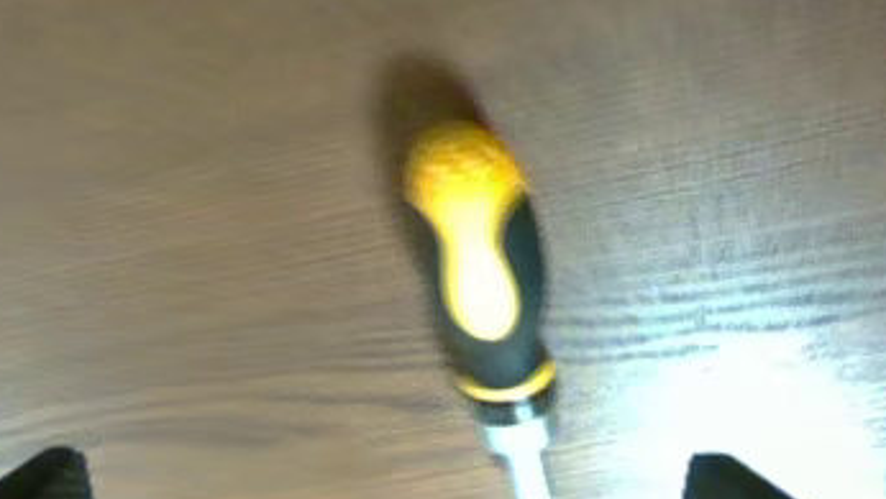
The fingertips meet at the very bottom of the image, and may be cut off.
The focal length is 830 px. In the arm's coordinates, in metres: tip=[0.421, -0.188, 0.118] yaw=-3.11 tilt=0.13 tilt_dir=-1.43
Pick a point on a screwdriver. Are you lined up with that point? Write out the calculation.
Screwdriver: at (462, 175)
Spot straight below the gripper: (394, 182)
Error right in the image ≈ 0.015 m
Error up in the image ≈ 0.010 m
Image right, in the arm's axes = (cos(yaw), sin(yaw)) = (cos(-3.11), sin(-3.11)) = (-1.000, -0.032)
Image up, in the arm's axes = (-sin(yaw), cos(yaw)) = (0.032, -1.000)
Move = error right × image right + error up × image up = 0.015 × (-1.000, -0.032) + 0.010 × (0.032, -1.000) = (-0.015, -0.010) m
Target = tip + move = (0.421, -0.188) + (-0.015, -0.010) = (0.406, -0.198) m
Distance to move = √((-0.015)² + (-0.010)²) = 0.018 m
Lined up (within 0.02 m)? 0.018 < 0.02, so yes
